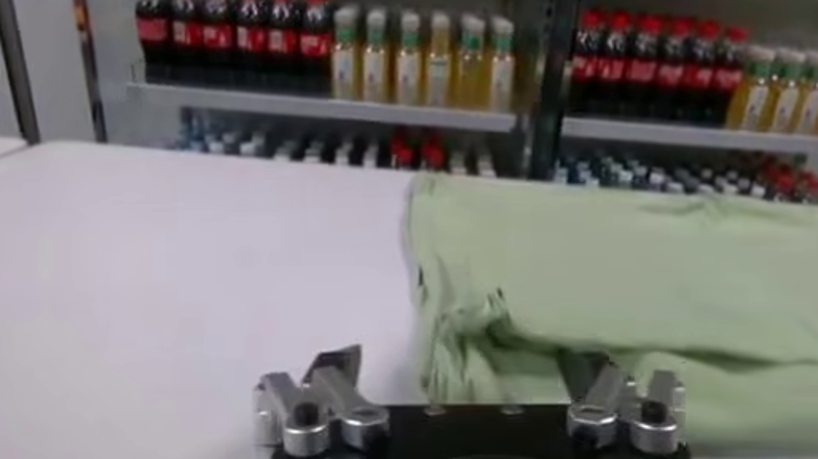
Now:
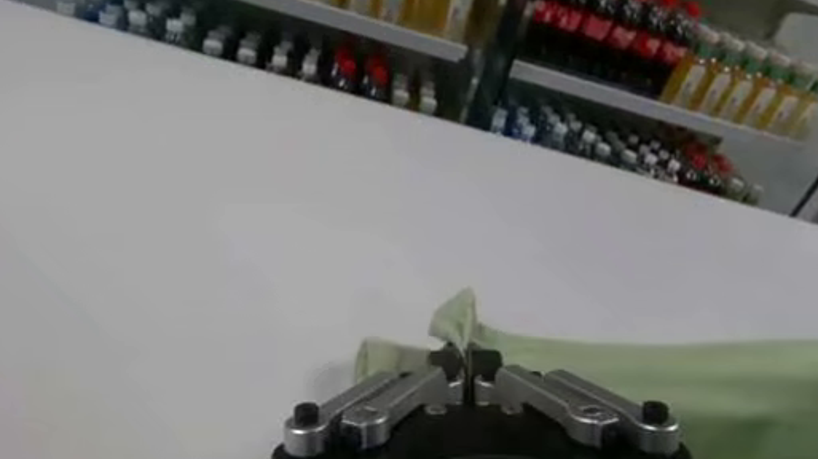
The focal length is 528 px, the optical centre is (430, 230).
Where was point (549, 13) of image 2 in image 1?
[590, 67]
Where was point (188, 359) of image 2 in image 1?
[251, 425]
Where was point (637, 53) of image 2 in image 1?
[689, 87]
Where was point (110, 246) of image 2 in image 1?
[180, 330]
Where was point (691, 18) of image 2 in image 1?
[740, 42]
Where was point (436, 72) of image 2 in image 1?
[490, 145]
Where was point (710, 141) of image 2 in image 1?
[793, 160]
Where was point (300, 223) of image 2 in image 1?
[355, 290]
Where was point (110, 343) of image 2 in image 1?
[179, 417]
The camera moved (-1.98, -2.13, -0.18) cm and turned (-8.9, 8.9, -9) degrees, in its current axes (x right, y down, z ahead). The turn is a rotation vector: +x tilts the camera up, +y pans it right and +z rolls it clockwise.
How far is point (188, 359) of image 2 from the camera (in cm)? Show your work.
In image 1: (251, 425)
Lens distortion: small
With the camera's turn undone = (251, 425) rotated by (8.9, -8.9, 9) degrees = (140, 309)
Shift in y = 309 - 359 = -50 px
Pixels from centre = 309 - 230 = 79 px
Depth = (focal length * move down - pixels from centre * move ahead) / shift = (528 * (-2.13) - 79 * (-0.18)) / (-50) = (-1124.64 - (-14.22)) / (-50) = -1110.42 / (-50) = 22.2 cm
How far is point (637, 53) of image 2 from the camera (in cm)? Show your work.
In image 1: (689, 87)
Lens distortion: small
With the camera's turn undone = (689, 87) rotated by (8.9, -8.9, 9) degrees = (628, 44)
Shift in x = 628 - 637 = -9 px, too small to triangulate
Depth by eye ≈ 128.5 cm
